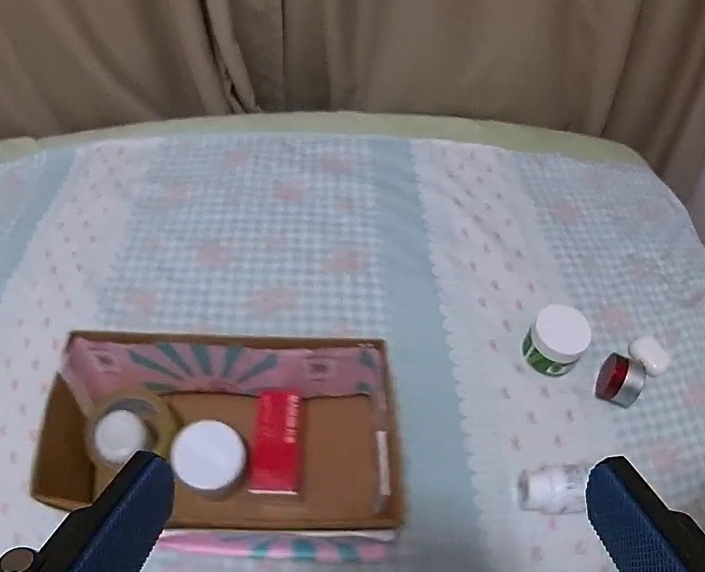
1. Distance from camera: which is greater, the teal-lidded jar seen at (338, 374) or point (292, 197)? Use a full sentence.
I don't see any teal-lidded jar in this image.
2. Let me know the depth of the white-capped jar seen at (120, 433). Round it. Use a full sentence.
Measured from the camera, the white-capped jar seen at (120, 433) is 41cm away.
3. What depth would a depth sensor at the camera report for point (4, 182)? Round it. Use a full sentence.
Seen from the camera, point (4, 182) lies at a depth of 73cm.
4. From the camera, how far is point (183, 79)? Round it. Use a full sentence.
The estimated depth of point (183, 79) from the camera is 86cm.
